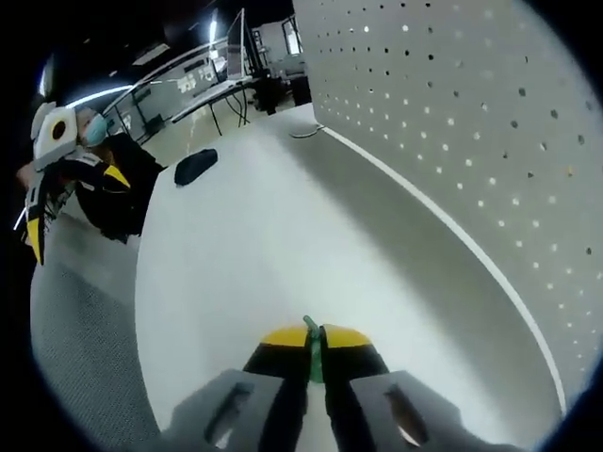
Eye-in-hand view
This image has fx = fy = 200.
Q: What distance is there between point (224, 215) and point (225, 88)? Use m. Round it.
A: about 0.45 m
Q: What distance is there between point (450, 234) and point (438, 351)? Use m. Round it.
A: about 0.11 m
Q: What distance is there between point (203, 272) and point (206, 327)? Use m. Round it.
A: about 0.06 m
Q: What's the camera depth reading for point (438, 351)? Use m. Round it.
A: about 0.11 m
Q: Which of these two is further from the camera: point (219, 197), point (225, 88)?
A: point (225, 88)
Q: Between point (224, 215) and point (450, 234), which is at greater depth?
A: point (224, 215)
